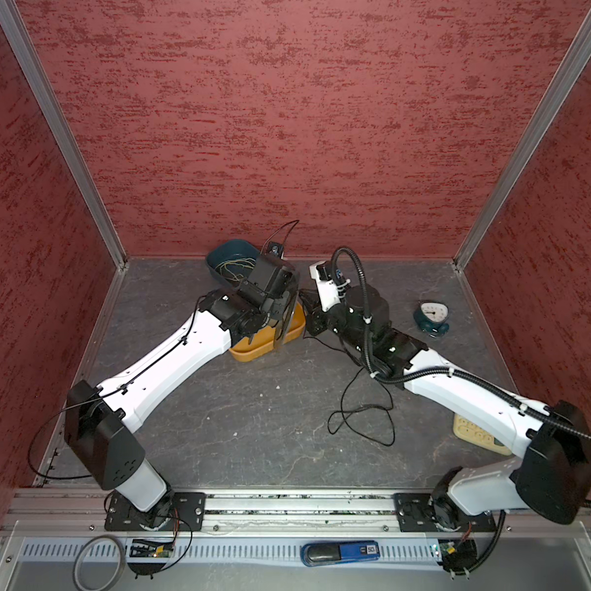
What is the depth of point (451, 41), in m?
0.762
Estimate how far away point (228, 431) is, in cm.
87.3
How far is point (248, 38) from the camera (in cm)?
75.6
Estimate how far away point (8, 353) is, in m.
0.754
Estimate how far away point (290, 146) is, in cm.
94.1
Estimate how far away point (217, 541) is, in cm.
73.4
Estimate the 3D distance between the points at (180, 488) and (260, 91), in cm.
93.8
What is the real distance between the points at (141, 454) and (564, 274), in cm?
95.9
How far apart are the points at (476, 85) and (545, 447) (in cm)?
80.1
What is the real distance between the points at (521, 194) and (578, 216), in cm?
21.0
